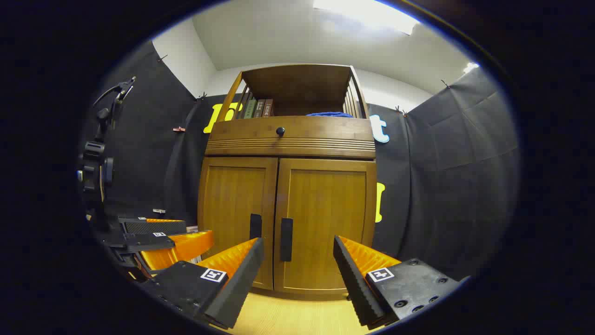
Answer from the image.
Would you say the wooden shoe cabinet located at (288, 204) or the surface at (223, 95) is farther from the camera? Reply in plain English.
Ranking the wooden shoe cabinet located at (288, 204) and the surface at (223, 95) by depth, the farther comes out as the surface at (223, 95).

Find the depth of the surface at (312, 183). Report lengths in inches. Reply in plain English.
The depth of the surface at (312, 183) is 15.7 in.

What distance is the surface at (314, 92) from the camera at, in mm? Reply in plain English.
From where the picture was taken, the surface at (314, 92) is about 777 mm away.

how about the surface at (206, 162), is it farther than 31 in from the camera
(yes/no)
no

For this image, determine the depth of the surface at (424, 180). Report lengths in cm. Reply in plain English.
The camera sees the surface at (424, 180) at a depth of 80.0 cm.

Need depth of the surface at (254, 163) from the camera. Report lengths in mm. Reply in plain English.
In camera coordinates, the surface at (254, 163) has a depth of 433 mm.

